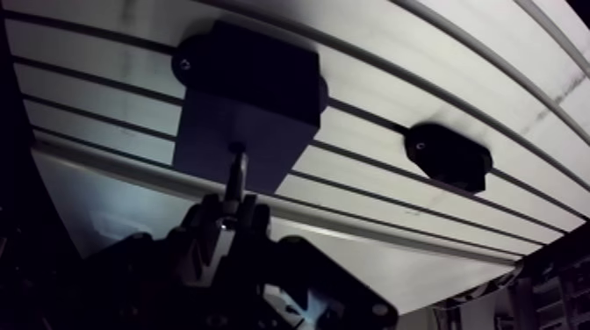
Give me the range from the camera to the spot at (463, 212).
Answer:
38.4 cm
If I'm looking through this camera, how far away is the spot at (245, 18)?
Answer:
20.1 cm
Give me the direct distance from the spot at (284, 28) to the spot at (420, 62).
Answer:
9.8 cm
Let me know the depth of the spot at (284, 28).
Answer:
20.8 cm
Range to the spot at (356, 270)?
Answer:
52.7 cm
